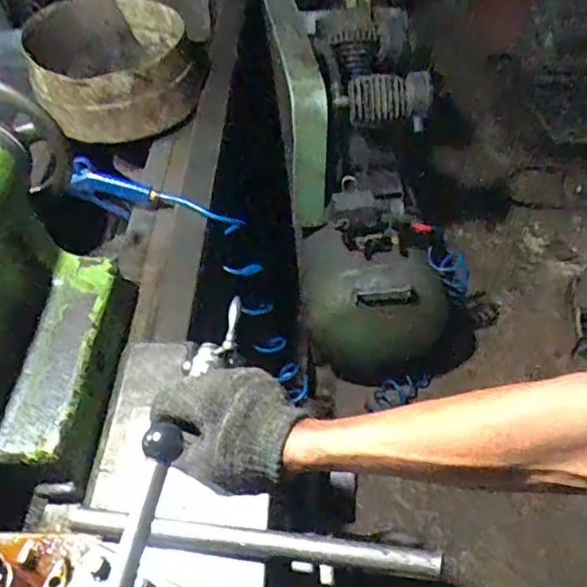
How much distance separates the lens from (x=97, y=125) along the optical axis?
1.065 m

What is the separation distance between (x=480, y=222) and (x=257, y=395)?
5.218 feet

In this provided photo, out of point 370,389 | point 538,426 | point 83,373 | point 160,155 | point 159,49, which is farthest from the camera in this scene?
point 370,389

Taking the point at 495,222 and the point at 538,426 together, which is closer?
the point at 538,426

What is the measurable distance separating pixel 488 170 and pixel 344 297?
688 millimetres

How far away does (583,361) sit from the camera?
5.277 feet

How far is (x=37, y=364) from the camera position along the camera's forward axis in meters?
0.702

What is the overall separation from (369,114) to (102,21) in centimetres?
55.8

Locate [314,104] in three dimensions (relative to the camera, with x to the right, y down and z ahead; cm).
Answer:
(4.2, -38.1, 119.0)

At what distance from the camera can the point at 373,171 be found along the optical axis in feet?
5.094

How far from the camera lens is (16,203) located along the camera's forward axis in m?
0.713

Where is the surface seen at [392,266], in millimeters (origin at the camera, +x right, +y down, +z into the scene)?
(225, -61, 1311)

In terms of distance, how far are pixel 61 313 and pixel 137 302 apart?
124 millimetres

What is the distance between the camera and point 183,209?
966 mm

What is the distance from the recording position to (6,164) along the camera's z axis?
27.20 inches

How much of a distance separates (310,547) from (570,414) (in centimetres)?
23.0

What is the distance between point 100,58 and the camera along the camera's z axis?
1.188m

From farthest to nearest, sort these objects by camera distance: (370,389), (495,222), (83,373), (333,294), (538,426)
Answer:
1. (495,222)
2. (370,389)
3. (333,294)
4. (83,373)
5. (538,426)

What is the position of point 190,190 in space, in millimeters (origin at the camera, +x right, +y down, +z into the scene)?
(-198, -197, 1133)

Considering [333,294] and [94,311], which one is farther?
[333,294]

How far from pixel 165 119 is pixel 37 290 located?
444 mm

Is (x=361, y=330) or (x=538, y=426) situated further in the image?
(x=361, y=330)

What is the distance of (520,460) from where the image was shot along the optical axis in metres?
0.358
